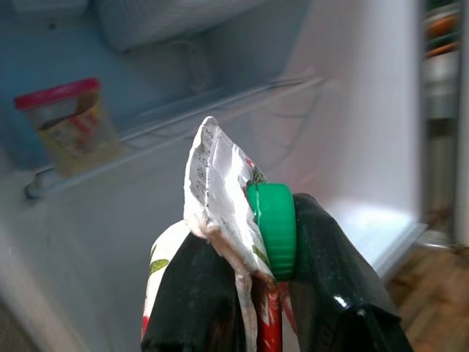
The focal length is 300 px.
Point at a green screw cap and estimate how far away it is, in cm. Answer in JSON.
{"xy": [271, 199], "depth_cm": 7.7}
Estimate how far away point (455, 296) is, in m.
0.309
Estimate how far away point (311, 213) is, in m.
0.073
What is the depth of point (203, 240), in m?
0.066
